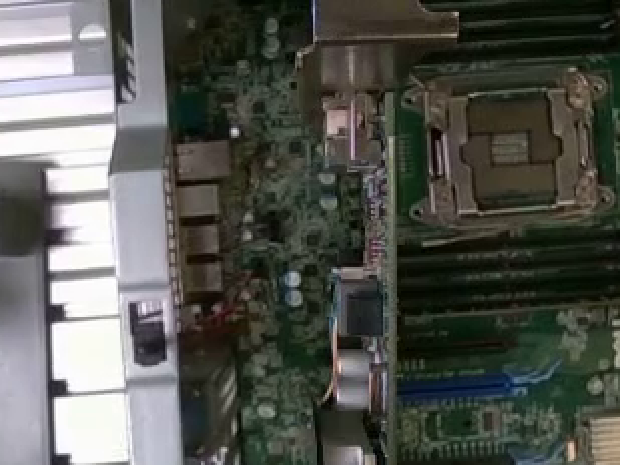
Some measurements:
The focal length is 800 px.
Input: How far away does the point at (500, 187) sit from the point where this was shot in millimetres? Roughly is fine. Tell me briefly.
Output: The point at (500, 187) lies at roughly 392 millimetres from the camera.
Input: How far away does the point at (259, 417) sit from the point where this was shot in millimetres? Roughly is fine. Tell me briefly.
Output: The point at (259, 417) lies at roughly 388 millimetres from the camera.
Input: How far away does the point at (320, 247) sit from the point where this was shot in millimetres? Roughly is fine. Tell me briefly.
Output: The point at (320, 247) lies at roughly 391 millimetres from the camera.
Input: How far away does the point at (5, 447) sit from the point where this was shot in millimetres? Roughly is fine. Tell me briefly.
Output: The point at (5, 447) lies at roughly 402 millimetres from the camera.
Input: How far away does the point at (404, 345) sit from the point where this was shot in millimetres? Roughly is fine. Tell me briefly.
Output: The point at (404, 345) lies at roughly 385 millimetres from the camera.
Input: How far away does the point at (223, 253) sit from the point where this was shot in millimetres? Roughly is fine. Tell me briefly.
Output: The point at (223, 253) lies at roughly 382 millimetres from the camera.
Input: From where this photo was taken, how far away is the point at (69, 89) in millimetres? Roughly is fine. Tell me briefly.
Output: From the lens, the point at (69, 89) is about 414 millimetres away.
